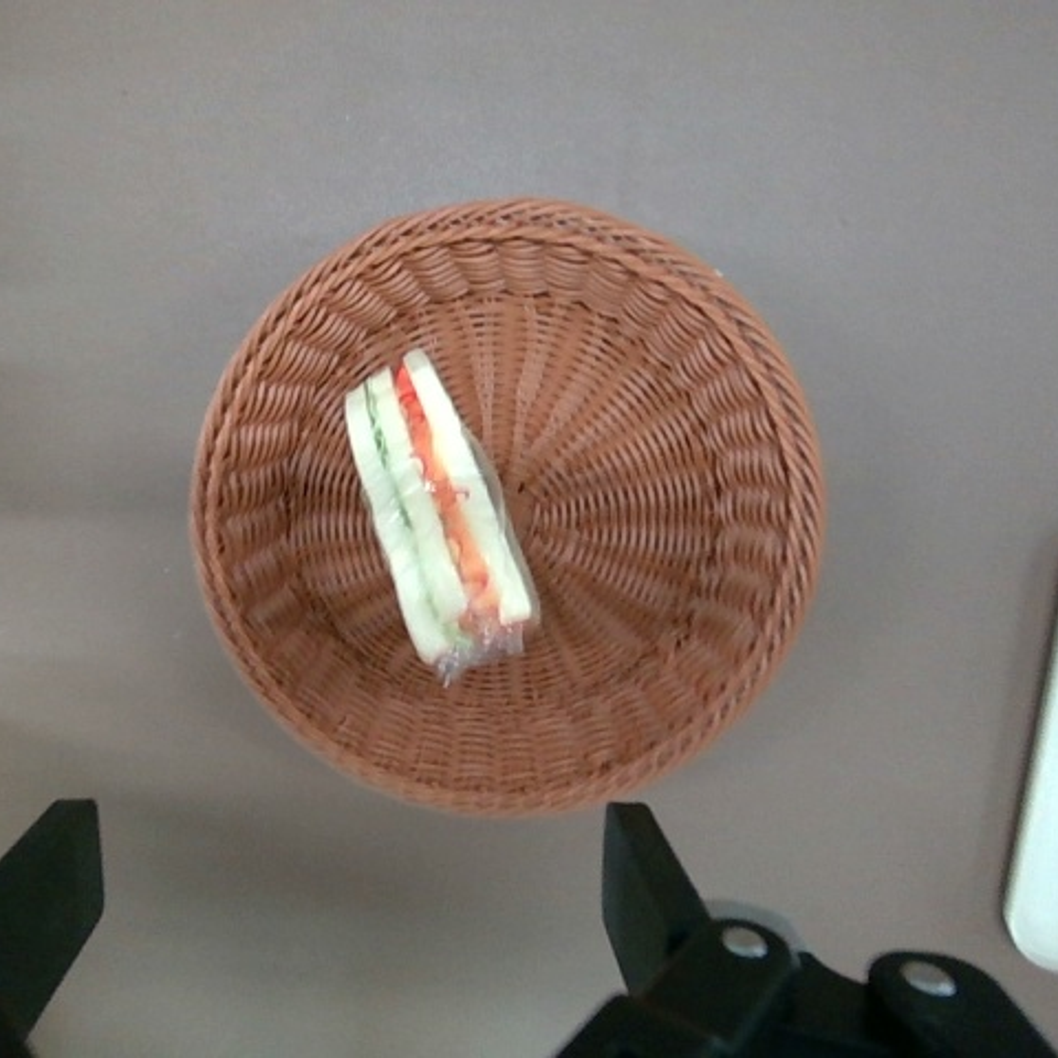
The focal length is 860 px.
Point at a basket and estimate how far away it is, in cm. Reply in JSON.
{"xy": [660, 397], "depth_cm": 41.8}
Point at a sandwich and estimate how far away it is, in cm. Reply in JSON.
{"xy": [437, 525], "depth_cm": 35.0}
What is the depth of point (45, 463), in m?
0.46
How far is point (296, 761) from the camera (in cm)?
49.5
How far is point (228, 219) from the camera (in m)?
0.43
